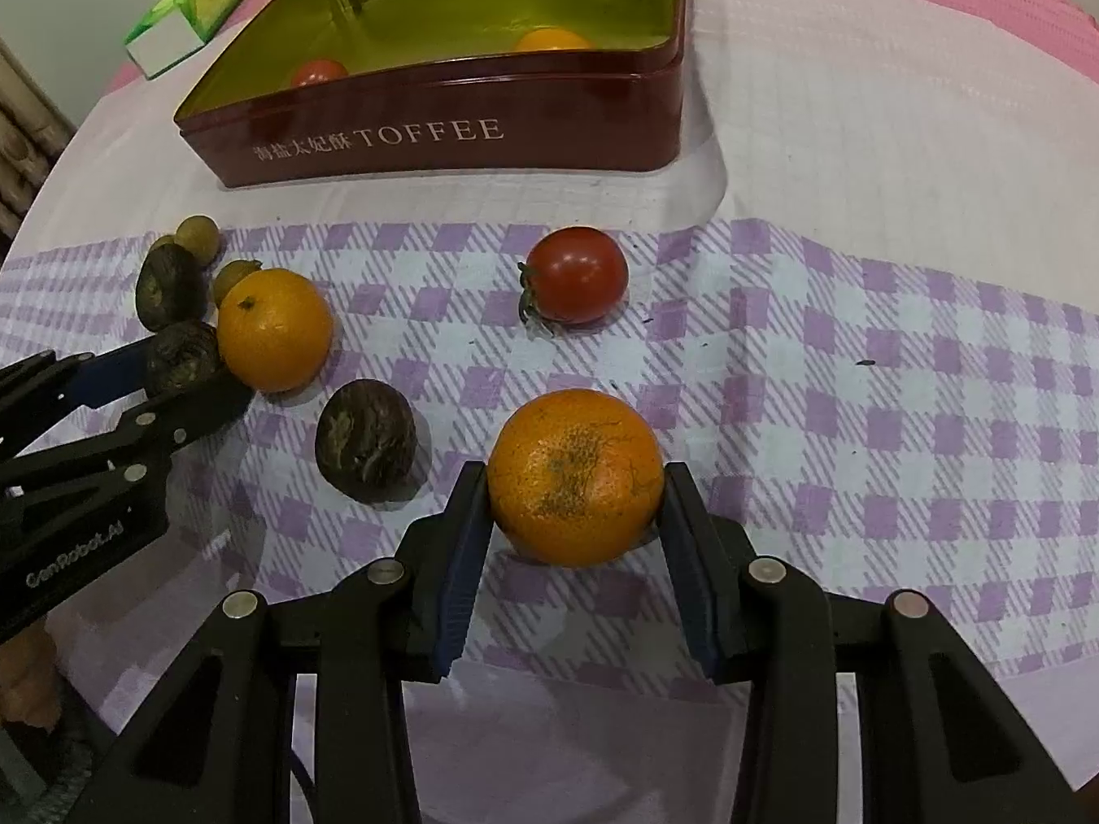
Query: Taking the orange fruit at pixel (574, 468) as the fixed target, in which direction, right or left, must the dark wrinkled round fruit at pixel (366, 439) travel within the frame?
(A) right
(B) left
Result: (A)
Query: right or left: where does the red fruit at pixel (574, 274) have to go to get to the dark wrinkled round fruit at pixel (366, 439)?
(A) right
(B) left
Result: (B)
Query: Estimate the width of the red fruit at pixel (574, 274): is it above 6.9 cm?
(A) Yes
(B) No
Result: (B)
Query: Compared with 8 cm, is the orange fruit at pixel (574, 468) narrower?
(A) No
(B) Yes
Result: (B)
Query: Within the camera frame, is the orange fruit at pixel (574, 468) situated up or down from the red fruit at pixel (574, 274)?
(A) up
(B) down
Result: (B)
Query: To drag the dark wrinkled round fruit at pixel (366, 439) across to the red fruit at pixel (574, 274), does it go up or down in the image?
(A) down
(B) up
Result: (B)
